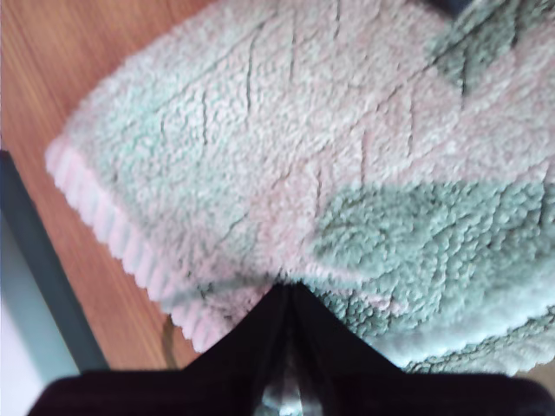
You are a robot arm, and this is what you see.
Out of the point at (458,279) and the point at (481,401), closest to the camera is the point at (481,401).
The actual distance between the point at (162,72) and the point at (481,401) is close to 5.0 in.
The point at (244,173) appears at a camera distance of 5.1 in.
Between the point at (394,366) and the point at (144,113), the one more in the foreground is the point at (394,366).
